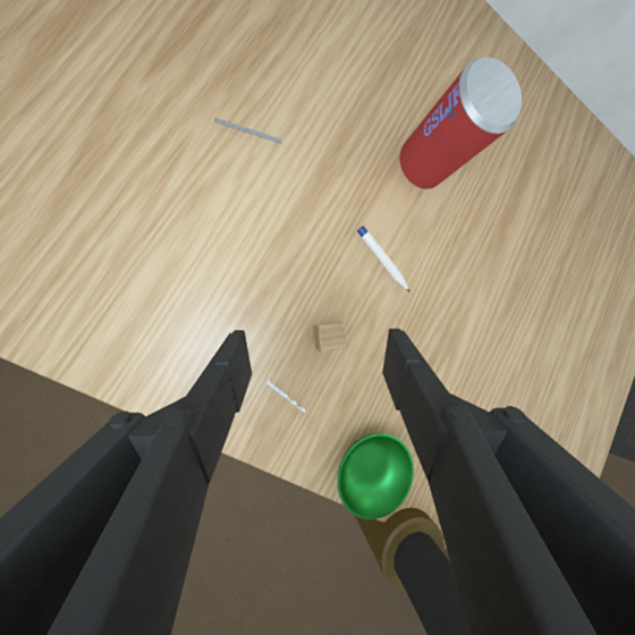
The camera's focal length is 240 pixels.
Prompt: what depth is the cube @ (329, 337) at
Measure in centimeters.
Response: 27.1

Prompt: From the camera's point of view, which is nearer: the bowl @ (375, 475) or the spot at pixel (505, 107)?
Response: spot at pixel (505, 107)

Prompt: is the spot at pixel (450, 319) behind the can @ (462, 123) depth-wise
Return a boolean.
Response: true

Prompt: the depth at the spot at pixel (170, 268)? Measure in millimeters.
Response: 263

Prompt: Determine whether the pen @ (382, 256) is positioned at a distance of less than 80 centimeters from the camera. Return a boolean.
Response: true

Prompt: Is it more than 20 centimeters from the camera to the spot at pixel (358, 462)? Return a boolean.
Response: true

